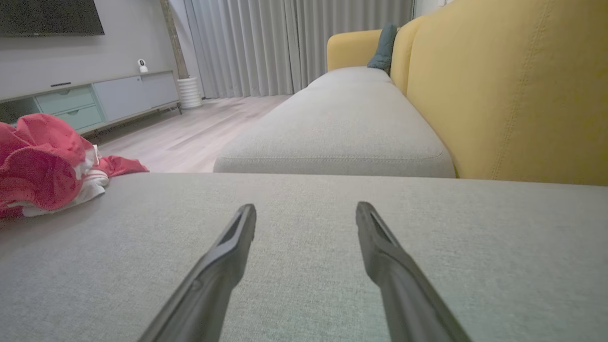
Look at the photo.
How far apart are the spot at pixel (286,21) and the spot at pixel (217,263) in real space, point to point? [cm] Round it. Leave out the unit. 397
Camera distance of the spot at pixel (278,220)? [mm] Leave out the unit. 256
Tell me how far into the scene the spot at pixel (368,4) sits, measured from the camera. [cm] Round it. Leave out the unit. 323
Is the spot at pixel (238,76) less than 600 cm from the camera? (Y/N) Y
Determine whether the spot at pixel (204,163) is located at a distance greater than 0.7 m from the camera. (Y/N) Y
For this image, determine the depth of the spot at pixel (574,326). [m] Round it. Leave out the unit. 0.13
